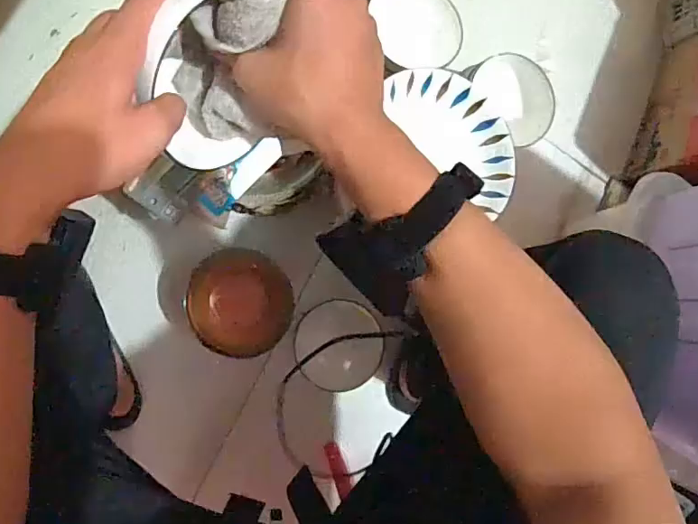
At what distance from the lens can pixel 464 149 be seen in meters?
0.61

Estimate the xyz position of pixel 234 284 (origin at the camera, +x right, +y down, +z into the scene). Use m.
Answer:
(-0.148, 0.028, 0.706)

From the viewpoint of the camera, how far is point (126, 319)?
0.77 metres

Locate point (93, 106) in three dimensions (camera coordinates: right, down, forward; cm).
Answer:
(-12.1, -7.7, 24.1)

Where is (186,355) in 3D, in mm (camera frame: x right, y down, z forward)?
(-234, 137, 775)

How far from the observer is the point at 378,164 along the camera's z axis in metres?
0.30

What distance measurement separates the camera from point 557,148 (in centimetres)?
85.2

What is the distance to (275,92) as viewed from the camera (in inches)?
12.19

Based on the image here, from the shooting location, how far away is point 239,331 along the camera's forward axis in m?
0.70

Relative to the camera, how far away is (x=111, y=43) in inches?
10.10

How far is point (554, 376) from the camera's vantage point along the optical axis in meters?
0.27

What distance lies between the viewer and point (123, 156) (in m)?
0.26
